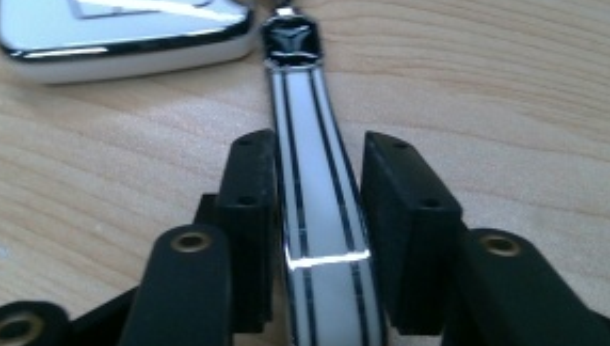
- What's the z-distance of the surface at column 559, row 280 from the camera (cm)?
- Approximately 6.4 cm.
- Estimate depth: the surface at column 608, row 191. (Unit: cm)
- Roughly 12.1 cm.
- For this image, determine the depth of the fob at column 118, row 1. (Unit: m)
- About 0.115 m from the camera.
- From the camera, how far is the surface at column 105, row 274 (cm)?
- It's roughly 10.4 cm from the lens.
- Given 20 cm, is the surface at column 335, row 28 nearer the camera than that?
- Yes
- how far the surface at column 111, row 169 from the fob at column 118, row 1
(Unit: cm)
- Roughly 4.3 cm.
